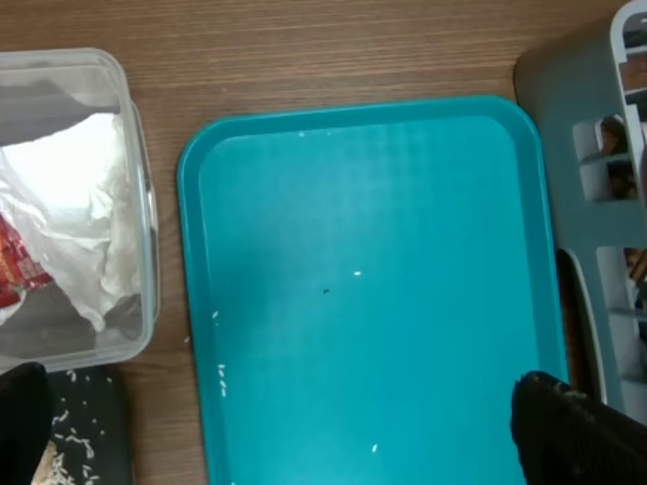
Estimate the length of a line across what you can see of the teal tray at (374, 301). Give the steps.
True size: about 30.4 cm
Edge pixels: (190, 316), (553, 284)
Apparent size = sqrt((553 - 190)^2 + (316 - 284)^2) = 364 px
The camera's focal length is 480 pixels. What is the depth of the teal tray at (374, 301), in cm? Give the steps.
Distance = focal length * true size / apparent size = 480 * 30.4 / 364 = 40.1 cm
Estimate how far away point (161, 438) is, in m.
0.38
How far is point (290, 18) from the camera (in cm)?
40.0
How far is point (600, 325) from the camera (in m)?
0.38
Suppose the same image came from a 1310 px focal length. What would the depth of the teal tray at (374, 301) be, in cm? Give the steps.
Distance = focal length * true size / apparent size = 1310 * 30.4 / 364 = 109.4 cm
